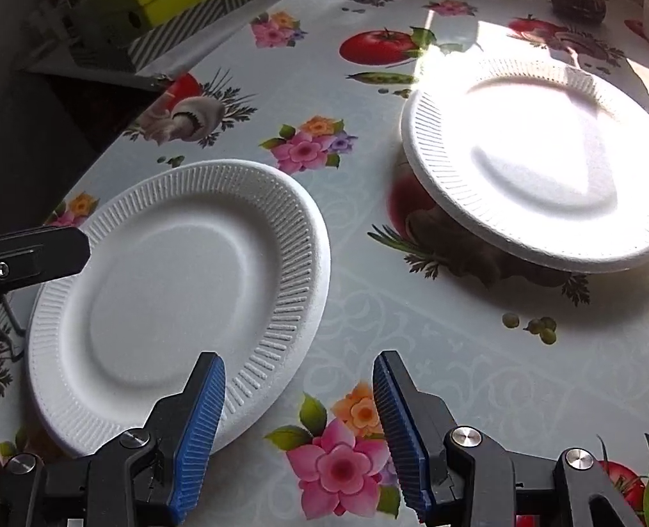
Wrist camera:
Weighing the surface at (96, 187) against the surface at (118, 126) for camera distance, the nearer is the surface at (96, 187).
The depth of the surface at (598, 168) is 0.183 m.
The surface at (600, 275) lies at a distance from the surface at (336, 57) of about 0.256 m.
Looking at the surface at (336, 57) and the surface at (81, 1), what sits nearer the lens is the surface at (336, 57).
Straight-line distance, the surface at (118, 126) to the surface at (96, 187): 0.730 m.
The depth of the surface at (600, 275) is 0.156 m.
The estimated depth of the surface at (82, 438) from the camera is 0.138 m.
